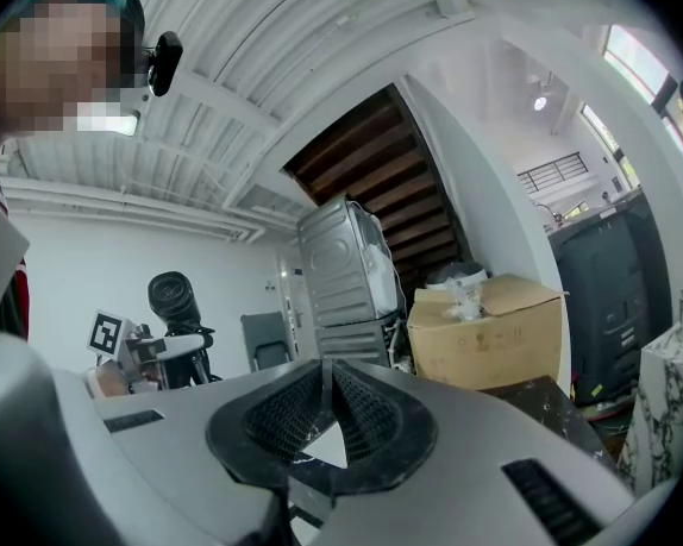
In camera coordinates, the point at <246, 111> has a depth of 0.97 m.
Looking through the camera, the point at <476, 168> is about 0.84 m away.
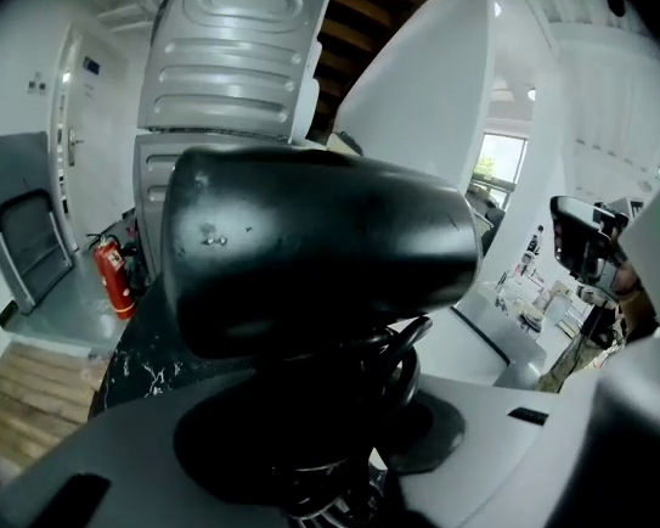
In camera coordinates, the point at <145, 251> has a depth of 0.45 m.
Looking through the camera, the point at <456, 134> is about 0.79 m away.
